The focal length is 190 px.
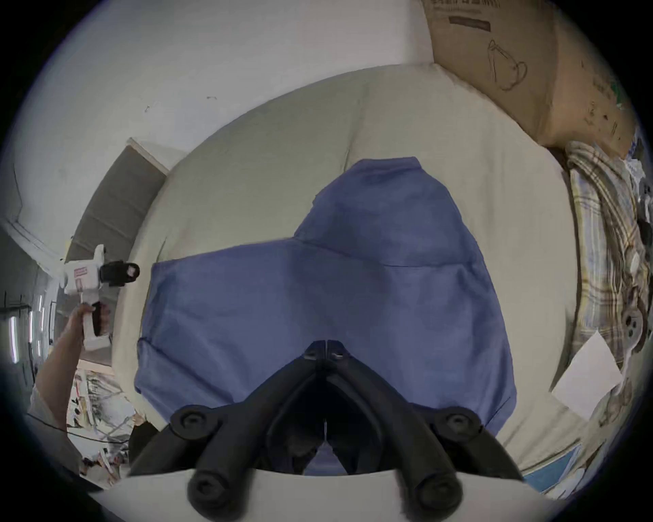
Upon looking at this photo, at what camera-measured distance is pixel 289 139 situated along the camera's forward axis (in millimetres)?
357

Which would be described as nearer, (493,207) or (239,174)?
(493,207)

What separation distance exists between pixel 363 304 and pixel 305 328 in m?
0.064

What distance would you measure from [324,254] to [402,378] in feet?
0.496

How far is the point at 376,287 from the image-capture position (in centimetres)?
18.5

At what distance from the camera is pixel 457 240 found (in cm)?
17.0

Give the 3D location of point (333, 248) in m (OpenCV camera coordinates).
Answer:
(0.008, -0.014, 0.216)

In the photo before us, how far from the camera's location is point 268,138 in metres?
0.399

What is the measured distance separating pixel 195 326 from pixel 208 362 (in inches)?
2.49

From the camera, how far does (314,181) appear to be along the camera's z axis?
0.272 m

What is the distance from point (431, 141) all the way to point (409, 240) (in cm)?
18.1

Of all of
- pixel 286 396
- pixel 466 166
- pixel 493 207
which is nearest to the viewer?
pixel 286 396

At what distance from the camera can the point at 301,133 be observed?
1.147ft

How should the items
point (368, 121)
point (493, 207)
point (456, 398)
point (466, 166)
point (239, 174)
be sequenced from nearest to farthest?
point (456, 398), point (493, 207), point (466, 166), point (368, 121), point (239, 174)

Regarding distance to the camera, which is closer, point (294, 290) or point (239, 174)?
point (294, 290)

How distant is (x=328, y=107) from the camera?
370mm

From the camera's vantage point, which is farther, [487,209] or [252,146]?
[252,146]

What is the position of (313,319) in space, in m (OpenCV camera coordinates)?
(-0.014, 0.060, 0.192)

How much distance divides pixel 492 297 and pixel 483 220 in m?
0.086

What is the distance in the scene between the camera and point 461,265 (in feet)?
0.525

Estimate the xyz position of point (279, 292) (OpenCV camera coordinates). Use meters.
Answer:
(-0.055, 0.037, 0.219)

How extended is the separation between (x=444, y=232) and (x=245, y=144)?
52.5cm

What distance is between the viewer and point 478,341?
0.129 meters
